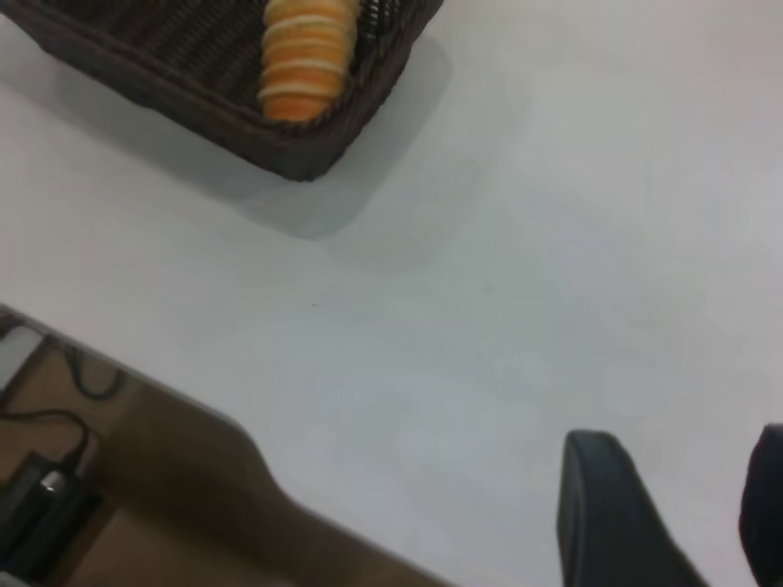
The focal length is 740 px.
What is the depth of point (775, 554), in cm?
11.9
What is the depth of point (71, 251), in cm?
47.0
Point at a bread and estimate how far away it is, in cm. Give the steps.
Location: (307, 55)
Edges: (262, 57), (349, 63)
Size in the image = sqrt((349 - 262)**2 + (63 - 57)**2) = 87 px
Physical size ~ 5.5 cm
Distance = focal length * physical size / size in the image = 740 * 5.5 / 87 = 46.8 cm
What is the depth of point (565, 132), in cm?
52.4
